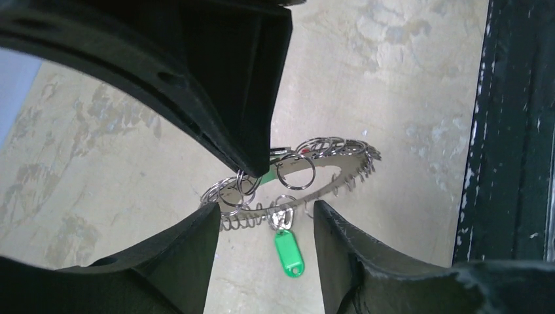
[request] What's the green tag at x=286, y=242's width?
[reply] 0.021 m
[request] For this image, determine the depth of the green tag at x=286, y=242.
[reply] 0.286 m
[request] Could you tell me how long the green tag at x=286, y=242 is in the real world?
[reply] 0.048 m
